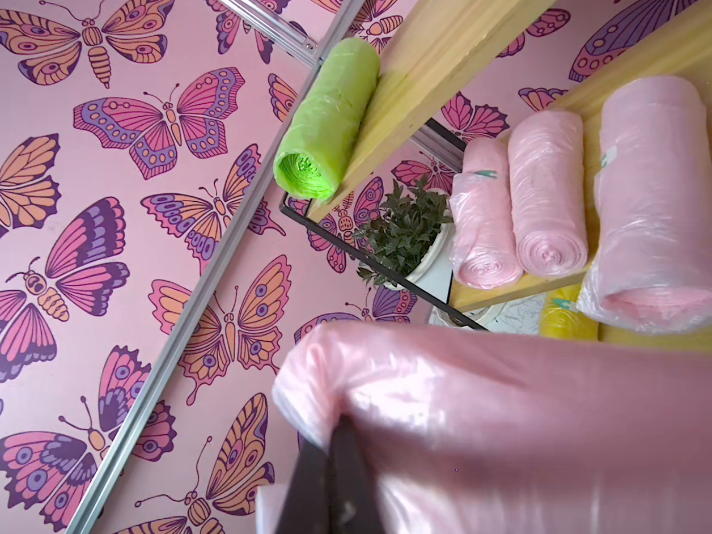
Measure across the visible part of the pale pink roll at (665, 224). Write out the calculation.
Real size ≈ 14.5 cm
Endpoints: (651, 332), (684, 79)
Size in the image = √((684 − 651)² + (332 − 79)²) = 255 px
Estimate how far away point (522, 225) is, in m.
0.275
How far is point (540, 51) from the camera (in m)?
0.600
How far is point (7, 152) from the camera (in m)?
0.601
